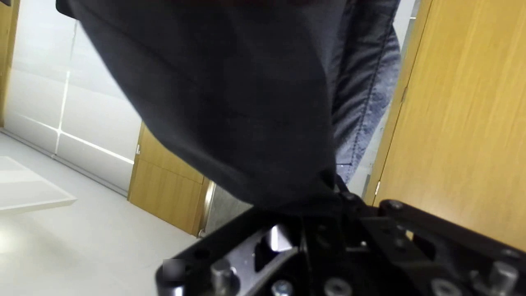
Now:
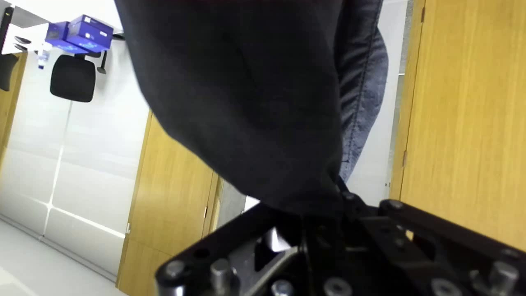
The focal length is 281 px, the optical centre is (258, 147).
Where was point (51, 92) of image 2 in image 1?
[58, 9]
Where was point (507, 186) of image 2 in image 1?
[492, 123]
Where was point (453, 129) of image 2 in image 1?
[454, 68]
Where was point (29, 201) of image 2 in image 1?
[38, 122]
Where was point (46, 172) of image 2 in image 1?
[53, 95]
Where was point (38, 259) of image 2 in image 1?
[54, 173]
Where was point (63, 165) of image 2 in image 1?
[70, 88]
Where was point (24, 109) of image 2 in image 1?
[25, 28]
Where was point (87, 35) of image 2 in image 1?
out of view
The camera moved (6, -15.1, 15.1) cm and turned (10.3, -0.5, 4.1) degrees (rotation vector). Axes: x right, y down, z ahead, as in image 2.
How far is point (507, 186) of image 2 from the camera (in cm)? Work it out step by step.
Same point in image 1: (492, 123)
Lens distortion: small
Without the rotation = (492, 123) rotated by (-10.3, 0.5, -4.1) degrees = (495, 157)
Parallax in y = 157 - 186 = -29 px
Pixels from centre = 157 - 147 = 10 px
Depth = (focal length * move down - pixels from centre * move ahead) / parallax = (281 * (-15.1) - 10 * 15.1) / (-29) = (-4243.1 - 151) / (-29) = -4394.1 / (-29) = 151.5 cm
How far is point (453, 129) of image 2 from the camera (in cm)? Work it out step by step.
Same point in image 1: (454, 68)
Lens distortion: small
Without the rotation = (454, 68) rotated by (-10.3, 0.5, -4.1) degrees = (446, 107)
Parallax in y = 107 - 129 = -22 px
Pixels from centre = 107 - 147 = -40 px
Depth = (focal length * move down - pixels from centre * move ahead) / parallax = (281 * (-15.1) - (-40) * 15.1) / (-22) = (-4243.1 - (-604)) / (-22) = -3639.1 / (-22) = 165.4 cm
